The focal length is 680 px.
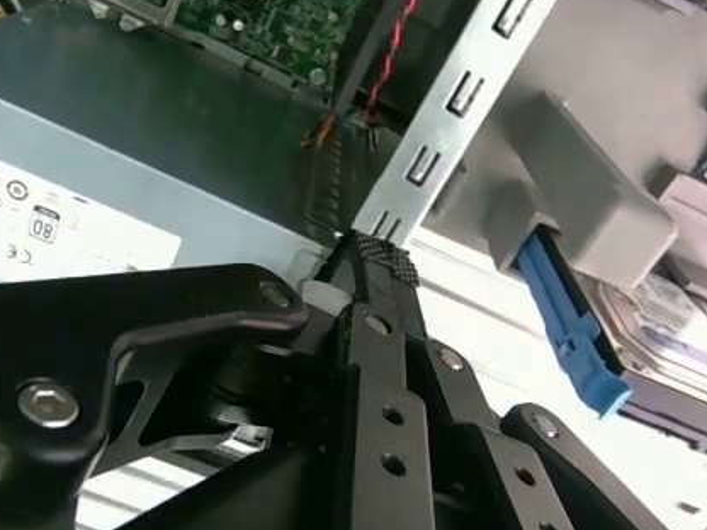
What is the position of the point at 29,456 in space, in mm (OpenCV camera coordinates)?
(-32, 19, 63)

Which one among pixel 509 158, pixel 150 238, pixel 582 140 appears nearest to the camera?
pixel 150 238

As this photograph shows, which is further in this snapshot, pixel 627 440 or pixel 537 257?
pixel 627 440

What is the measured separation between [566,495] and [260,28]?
27.2 cm

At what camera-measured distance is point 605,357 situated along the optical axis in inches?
10.06

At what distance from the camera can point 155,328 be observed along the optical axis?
0.091 metres

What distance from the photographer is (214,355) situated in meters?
0.104

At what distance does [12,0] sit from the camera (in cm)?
30.6

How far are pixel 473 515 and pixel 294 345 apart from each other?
40 mm

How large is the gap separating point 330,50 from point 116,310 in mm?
260

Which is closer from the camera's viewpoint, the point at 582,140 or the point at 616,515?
the point at 616,515

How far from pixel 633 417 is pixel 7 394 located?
0.239 m

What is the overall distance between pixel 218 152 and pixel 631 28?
8.44 inches

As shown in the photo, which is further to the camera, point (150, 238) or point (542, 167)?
point (542, 167)

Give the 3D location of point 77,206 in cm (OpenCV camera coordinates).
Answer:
(-8.7, -1.9, 21.2)

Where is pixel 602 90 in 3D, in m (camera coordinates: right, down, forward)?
(0.123, -0.086, 0.346)

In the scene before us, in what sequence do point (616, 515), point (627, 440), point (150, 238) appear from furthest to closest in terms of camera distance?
point (627, 440) > point (150, 238) > point (616, 515)

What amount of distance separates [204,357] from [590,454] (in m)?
0.066

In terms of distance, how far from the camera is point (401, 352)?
0.117 metres

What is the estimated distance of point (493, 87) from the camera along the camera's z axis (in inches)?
7.03

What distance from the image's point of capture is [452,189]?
329 mm

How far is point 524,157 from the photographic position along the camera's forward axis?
33.9 cm

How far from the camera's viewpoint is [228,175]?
0.227m
